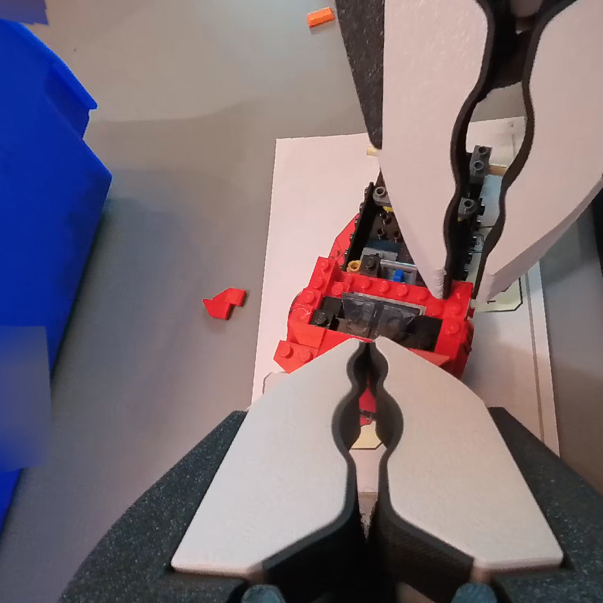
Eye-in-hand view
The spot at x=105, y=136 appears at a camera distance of 291 mm.
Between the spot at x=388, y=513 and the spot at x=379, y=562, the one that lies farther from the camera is the spot at x=379, y=562.
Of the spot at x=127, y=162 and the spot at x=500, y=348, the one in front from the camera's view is the spot at x=500, y=348.
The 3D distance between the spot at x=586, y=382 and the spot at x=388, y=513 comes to 127 mm.
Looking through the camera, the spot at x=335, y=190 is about 223 mm away.
